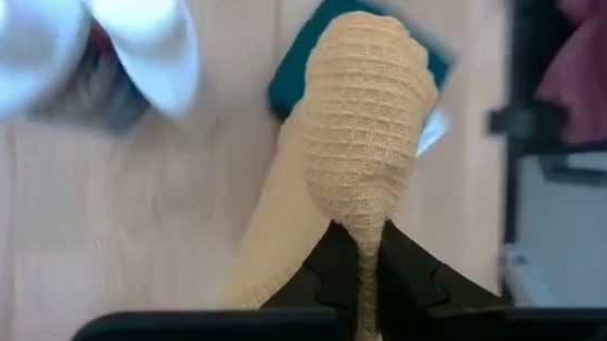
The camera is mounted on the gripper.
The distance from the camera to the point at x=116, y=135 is 28.0 cm.
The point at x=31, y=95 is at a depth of 13.5 cm.
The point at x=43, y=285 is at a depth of 27.3 cm.
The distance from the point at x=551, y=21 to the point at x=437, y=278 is 39.7 cm.
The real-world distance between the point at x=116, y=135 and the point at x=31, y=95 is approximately 15.1 cm.
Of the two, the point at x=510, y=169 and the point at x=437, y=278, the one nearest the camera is the point at x=437, y=278.
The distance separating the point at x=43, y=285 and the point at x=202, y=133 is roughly 16.2 cm.
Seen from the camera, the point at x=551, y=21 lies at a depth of 34.3 cm.
